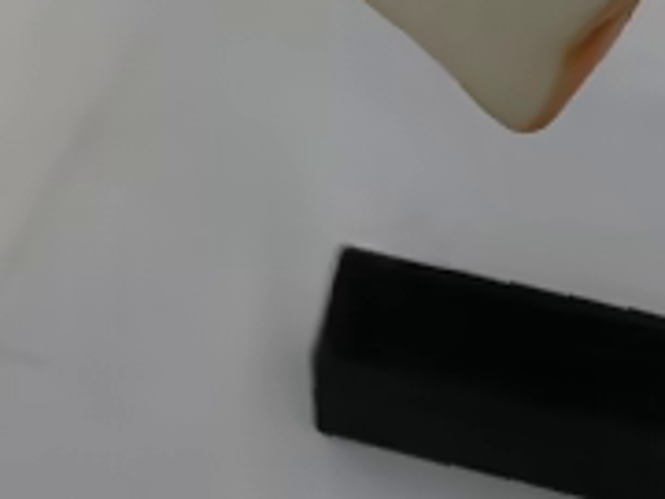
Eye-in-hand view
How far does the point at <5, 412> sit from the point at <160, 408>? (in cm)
Roughly 3.9 centimetres in a straight line.
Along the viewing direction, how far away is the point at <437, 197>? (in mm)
It's roughly 307 millimetres from the lens.
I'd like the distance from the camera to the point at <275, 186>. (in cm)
Roughly 31.2 centimetres.
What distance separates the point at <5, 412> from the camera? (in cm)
Around 27.7 centimetres.
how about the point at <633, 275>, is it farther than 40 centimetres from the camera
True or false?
false
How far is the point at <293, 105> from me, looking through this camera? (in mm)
Looks like 330 millimetres.
